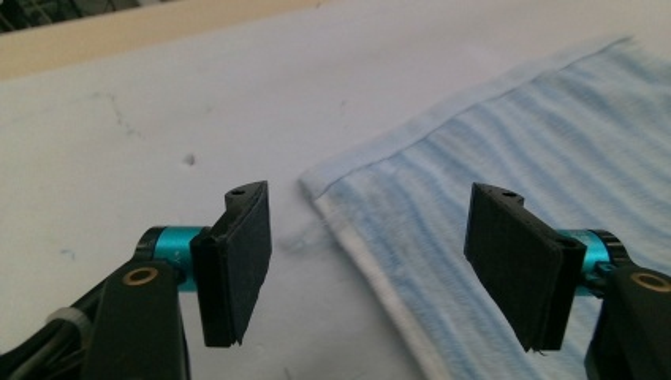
Which is further into the scene, point (341,187) or point (581,133)? Tell me briefly. Answer: Looks like point (581,133).
Distance of point (32,282) from camera < 6.8 centimeters? Write 1 for yes and 0 for no. Answer: 0
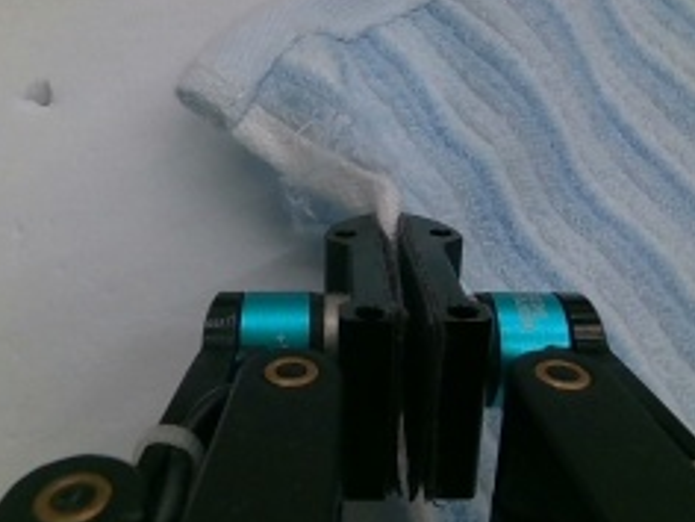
Which is further into the scene, point (181,458) or point (687,107)? Tell me briefly. Answer: Looks like point (687,107).
Distance of point (605,128) from camera < 30 centimeters? Write 1 for yes and 0 for no. Answer: 1
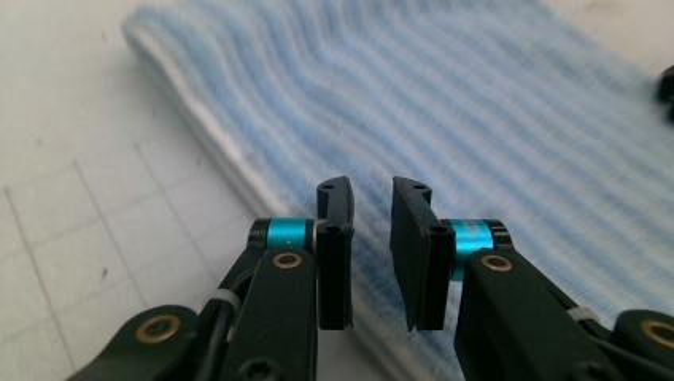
Which is further into the scene, point (426,169) or point (154,280)? Tell me briefly. Answer: Looks like point (426,169).
Distance of point (21,281) from camera < 4.9 centimeters? Write 1 for yes and 0 for no. Answer: 0
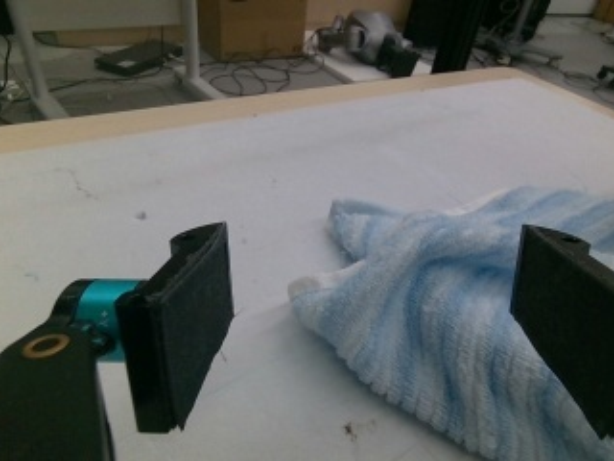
Which is further into the scene, point (290,164) or point (108,35)? Tell me briefly. Answer: Looks like point (108,35).
Distance of point (148,35) from camera < 490 centimeters? Write 1 for yes and 0 for no. Answer: 1
